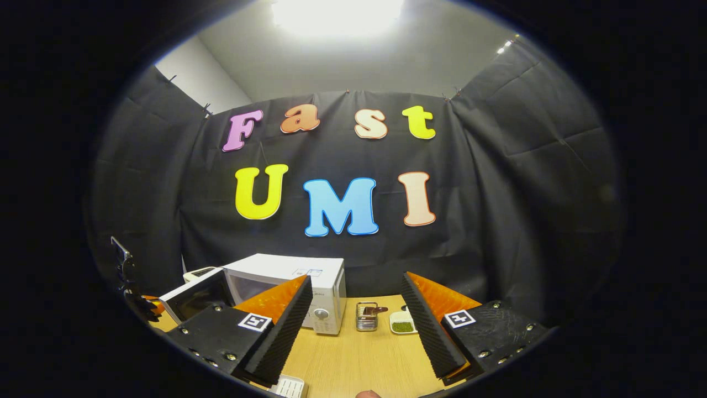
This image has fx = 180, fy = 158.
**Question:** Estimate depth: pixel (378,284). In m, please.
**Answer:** 0.77 m

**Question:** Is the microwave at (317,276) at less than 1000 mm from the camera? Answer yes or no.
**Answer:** Yes

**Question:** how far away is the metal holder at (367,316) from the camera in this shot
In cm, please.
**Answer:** 44 cm

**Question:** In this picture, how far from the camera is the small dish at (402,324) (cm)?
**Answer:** 46 cm

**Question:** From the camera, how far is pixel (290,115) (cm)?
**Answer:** 91 cm

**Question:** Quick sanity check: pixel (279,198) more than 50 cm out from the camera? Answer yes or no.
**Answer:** Yes

